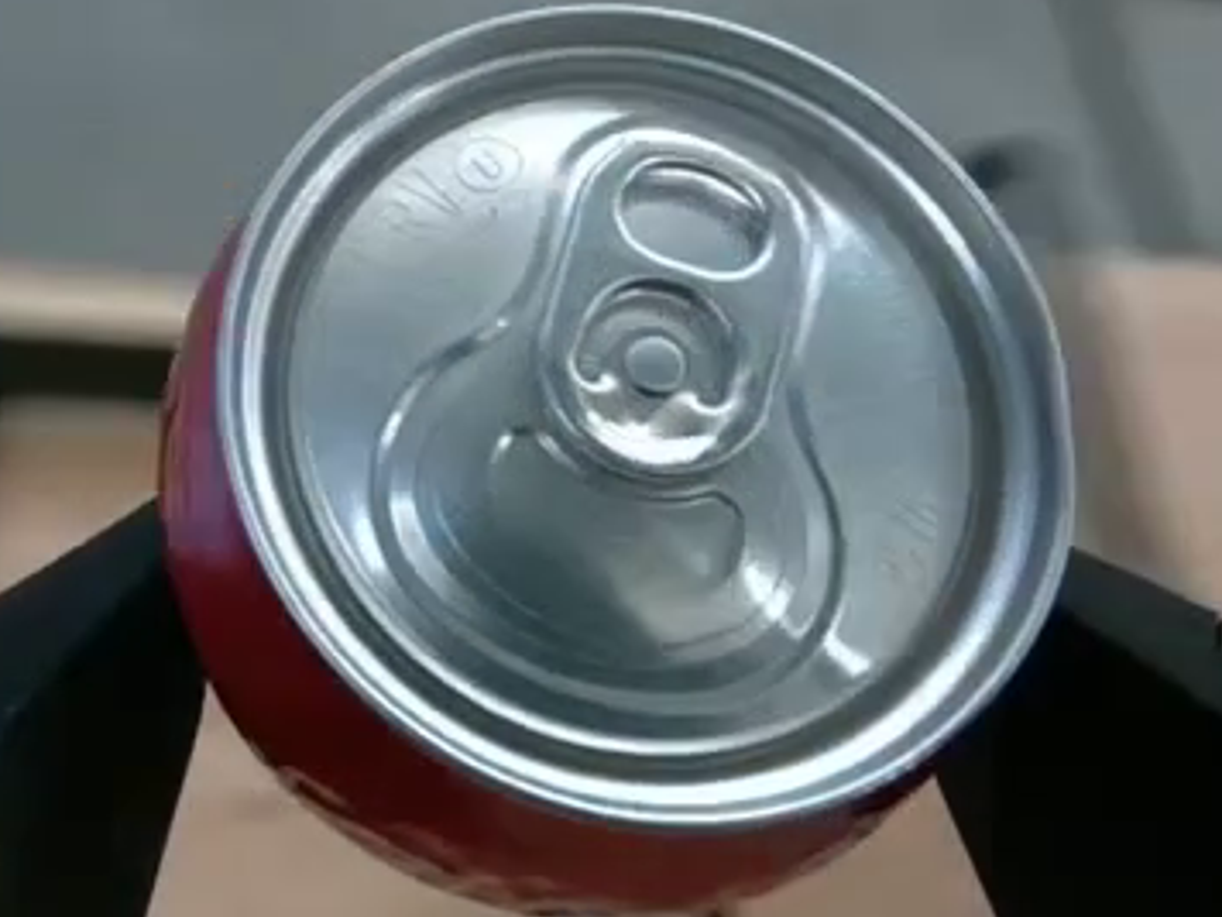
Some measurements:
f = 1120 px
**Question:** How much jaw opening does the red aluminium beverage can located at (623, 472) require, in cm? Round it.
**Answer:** 5 cm

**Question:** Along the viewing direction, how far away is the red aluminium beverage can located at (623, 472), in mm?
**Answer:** 67 mm

